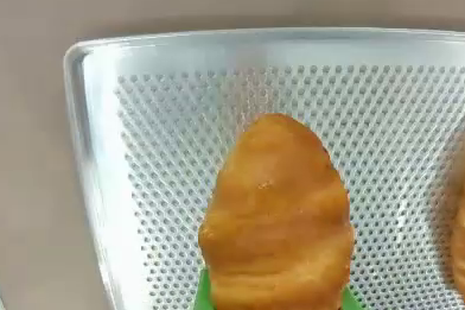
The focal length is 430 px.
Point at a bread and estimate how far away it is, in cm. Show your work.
Pixel: (275, 238)
Opposite edges: (209, 278), (347, 280)
Apparent span = sqrt((347 - 209)^2 + (280 - 278)^2) = 138 px
Physical span: about 3.9 cm
Distance from the camera = focal length * physical span / apparent span = 430 * 3.9 / 138 = 12.2 cm
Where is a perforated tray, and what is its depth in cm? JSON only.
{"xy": [401, 103], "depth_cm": 28.3}
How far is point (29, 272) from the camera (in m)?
0.305
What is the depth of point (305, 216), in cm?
11.2
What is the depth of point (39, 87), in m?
0.253
